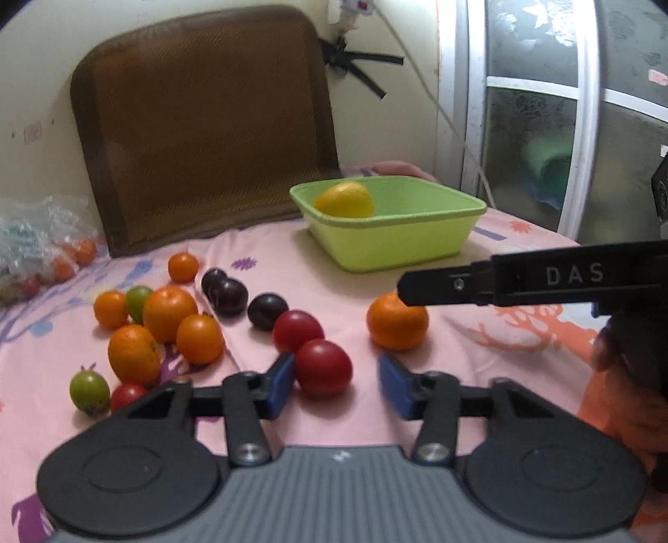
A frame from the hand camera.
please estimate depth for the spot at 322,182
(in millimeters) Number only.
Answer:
373
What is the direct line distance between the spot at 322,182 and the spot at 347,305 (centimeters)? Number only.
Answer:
20.5
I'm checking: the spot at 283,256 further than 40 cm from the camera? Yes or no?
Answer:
No
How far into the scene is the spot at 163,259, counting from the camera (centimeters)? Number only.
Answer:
31.1
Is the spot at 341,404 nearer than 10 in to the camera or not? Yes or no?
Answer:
Yes
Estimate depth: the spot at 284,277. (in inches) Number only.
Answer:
10.7
